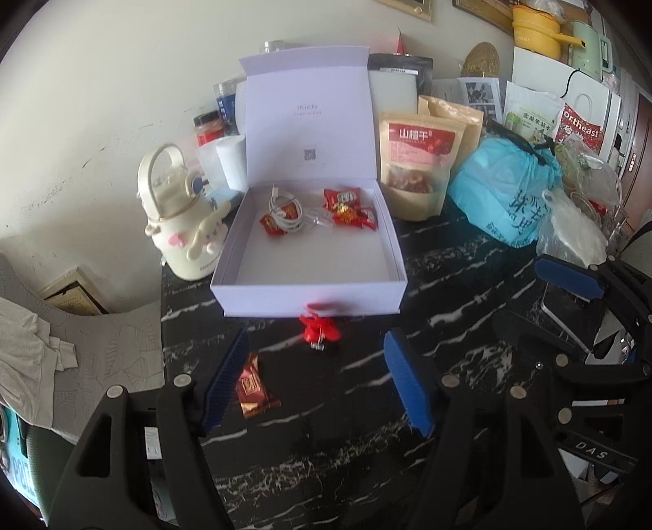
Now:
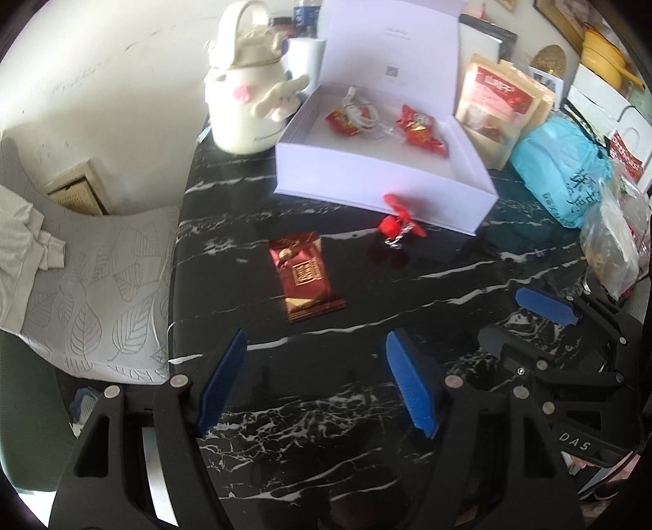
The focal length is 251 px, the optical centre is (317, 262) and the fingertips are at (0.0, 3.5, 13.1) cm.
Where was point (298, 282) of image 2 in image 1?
[246, 392]
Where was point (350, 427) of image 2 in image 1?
[296, 483]
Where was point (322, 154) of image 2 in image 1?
[247, 290]
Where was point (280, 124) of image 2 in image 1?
[216, 252]
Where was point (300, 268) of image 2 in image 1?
[246, 382]
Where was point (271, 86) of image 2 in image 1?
[196, 228]
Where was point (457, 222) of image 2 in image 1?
[377, 309]
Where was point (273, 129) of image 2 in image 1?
[212, 257]
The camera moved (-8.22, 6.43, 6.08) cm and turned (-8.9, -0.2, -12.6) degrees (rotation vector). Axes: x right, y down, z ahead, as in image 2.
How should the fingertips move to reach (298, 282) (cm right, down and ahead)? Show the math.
Same point in image 1: (246, 392)
Lens distortion: too large to triangulate
Depth ≈ 18.1 cm
Right of the camera = (x - centre x) × depth / focal length = (298 - 317) × 18.1 / 251 = -1.4 cm
Down from the camera = (y - centre y) × depth / focal length = (282 - 262) × 18.1 / 251 = 1.4 cm
Offset = (right, down, depth) - fingertips = (-1.4, 1.4, 18.1) - (0.0, 3.5, 13.1) = (-1.4, -2.1, 5.0) cm
Between the fingers? no
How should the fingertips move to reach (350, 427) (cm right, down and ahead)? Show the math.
Same point in image 1: (296, 483)
Lens distortion: too large to triangulate
Depth ≈ 13.5 cm
Right of the camera ≈ 2.1 cm
Down from the camera ≈ 10.7 cm
Offset = (right, down, depth) - fingertips = (2.1, 10.7, 13.5) - (0.0, 3.5, 13.1) = (2.1, 7.2, 0.4) cm
Between the fingers? no
